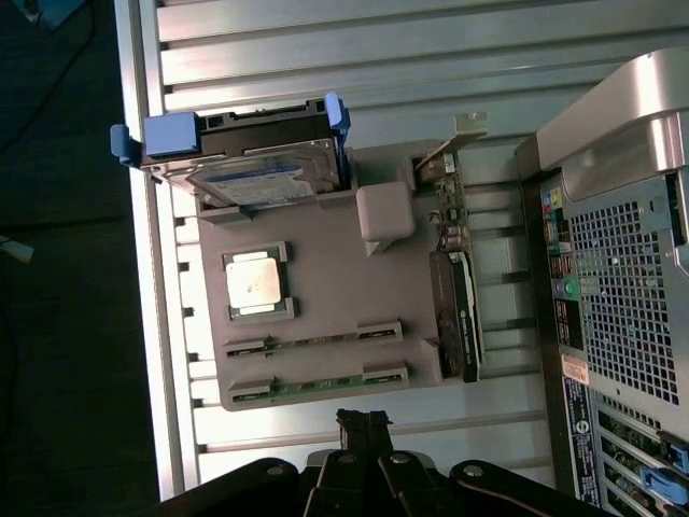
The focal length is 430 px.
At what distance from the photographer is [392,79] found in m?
0.375

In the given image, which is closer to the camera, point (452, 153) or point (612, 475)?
point (452, 153)

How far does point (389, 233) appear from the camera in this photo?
224mm

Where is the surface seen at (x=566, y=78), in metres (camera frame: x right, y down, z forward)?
(0.196, -0.163, 0.369)

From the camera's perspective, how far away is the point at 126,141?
20.9 centimetres

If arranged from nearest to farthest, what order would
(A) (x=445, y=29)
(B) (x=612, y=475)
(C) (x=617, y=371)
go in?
1. (C) (x=617, y=371)
2. (B) (x=612, y=475)
3. (A) (x=445, y=29)

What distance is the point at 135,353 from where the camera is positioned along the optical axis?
4.027 ft

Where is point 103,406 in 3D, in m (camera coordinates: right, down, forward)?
(-0.702, 0.419, 1.229)

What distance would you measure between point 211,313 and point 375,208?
0.205 m

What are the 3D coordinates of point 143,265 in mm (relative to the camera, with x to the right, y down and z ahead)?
(-177, 2, 374)

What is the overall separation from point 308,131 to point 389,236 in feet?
0.224

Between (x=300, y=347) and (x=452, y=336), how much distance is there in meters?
0.129

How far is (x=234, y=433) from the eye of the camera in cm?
36.6

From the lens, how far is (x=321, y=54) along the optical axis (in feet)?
1.238

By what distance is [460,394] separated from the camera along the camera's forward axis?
0.360 metres

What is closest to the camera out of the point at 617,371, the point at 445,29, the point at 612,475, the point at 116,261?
the point at 617,371

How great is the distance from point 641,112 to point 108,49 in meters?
1.502

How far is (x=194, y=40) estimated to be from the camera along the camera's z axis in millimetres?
382

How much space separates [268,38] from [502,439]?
16.05 inches

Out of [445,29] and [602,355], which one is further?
[445,29]

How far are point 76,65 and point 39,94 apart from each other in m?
0.149

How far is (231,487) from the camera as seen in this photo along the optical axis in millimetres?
90
